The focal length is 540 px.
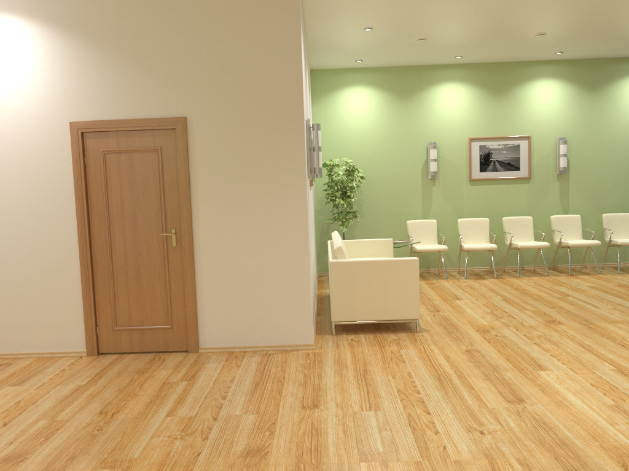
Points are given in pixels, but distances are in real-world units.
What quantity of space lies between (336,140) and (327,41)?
6.63ft

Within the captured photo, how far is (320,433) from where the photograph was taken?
3.24 meters

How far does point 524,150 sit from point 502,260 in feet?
5.99

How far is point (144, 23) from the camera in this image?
4717 millimetres

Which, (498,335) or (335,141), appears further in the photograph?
(335,141)

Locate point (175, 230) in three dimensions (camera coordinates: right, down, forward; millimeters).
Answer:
(-1247, -47, 4882)

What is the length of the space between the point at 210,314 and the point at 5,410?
174cm

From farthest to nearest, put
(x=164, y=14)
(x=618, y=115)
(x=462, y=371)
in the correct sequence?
(x=618, y=115) → (x=164, y=14) → (x=462, y=371)

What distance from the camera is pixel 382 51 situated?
7.73 m

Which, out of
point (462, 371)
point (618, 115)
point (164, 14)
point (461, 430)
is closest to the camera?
point (461, 430)

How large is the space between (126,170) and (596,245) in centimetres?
684

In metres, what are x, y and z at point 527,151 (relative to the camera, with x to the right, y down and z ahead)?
(3.44, -1.35, 8.79)

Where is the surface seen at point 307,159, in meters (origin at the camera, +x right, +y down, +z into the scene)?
(-0.07, -0.73, 5.23)

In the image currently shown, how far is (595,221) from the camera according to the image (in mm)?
8877

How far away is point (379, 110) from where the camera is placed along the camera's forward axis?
8774mm

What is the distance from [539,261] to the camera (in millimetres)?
8951

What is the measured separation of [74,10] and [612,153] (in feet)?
26.3

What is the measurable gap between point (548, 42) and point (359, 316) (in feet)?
16.3

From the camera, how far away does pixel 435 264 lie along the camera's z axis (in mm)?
8987

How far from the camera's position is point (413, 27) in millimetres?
6603

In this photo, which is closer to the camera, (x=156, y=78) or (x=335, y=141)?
(x=156, y=78)

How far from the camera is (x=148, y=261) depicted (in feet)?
16.1

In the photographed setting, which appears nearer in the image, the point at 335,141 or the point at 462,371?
the point at 462,371
